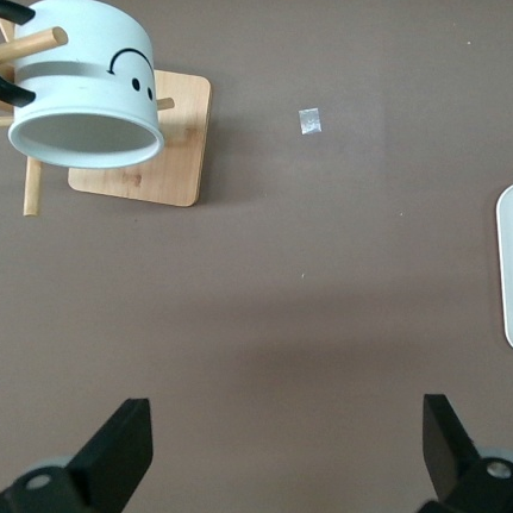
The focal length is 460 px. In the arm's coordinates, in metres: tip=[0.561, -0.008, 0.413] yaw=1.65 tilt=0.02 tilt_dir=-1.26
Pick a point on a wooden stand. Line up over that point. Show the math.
Wooden stand: pixel (36, 45)
Where the gripper would land: (317, 251)
Offset right in the image ≈ -0.139 m
Offset up in the image ≈ 0.157 m
Image right, in the arm's axes = (cos(yaw), sin(yaw)) = (cos(1.65), sin(1.65)) = (-0.079, 0.997)
Image up, in the arm's axes = (-sin(yaw), cos(yaw)) = (-0.997, -0.079)
Move = offset right · image right + offset up · image up = -0.139 · (-0.079, 0.997) + 0.157 · (-0.997, -0.079) = (-0.146, -0.151) m
New position = tip + move = (0.561, -0.008) + (-0.146, -0.151) = (0.415, -0.159) m
Length of the move = √((-0.146)² + (-0.151)²) = 0.210 m
Lined up to begin with (within 0.02 m)? 0.210 ≥ 0.02, so no
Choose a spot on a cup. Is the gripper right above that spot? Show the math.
Cup: pixel (99, 75)
Where the gripper would land: (317, 251)
Offset right in the image ≈ -0.126 m
Offset up in the image ≈ 0.151 m
Image right, in the arm's axes = (cos(yaw), sin(yaw)) = (cos(1.65), sin(1.65)) = (-0.079, 0.997)
Image up, in the arm's axes = (-sin(yaw), cos(yaw)) = (-0.997, -0.079)
Move = offset right · image right + offset up · image up = -0.126 · (-0.079, 0.997) + 0.151 · (-0.997, -0.079) = (-0.141, -0.138) m
New position = tip + move = (0.561, -0.008) + (-0.141, -0.138) = (0.420, -0.146) m
Length of the move = √((-0.141)² + (-0.138)²) = 0.197 m
Lined up (within 0.02 m)? 0.197 ≥ 0.02, so no
